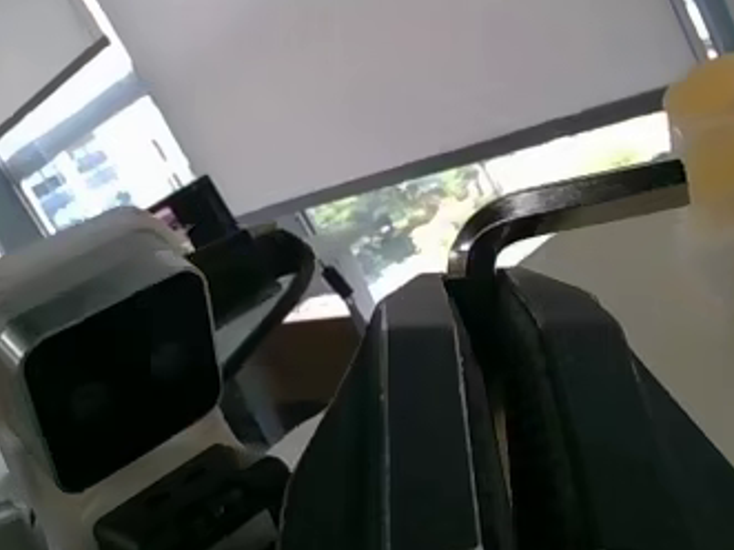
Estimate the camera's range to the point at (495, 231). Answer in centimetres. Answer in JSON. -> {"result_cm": 9.3}
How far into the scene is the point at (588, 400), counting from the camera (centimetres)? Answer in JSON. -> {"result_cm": 6.9}
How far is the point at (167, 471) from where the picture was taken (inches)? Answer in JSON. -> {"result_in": 7.6}
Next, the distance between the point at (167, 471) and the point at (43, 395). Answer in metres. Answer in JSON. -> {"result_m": 0.038}
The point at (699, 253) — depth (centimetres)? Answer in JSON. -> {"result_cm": 52.2}
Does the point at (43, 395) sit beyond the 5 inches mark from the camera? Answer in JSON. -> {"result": true}
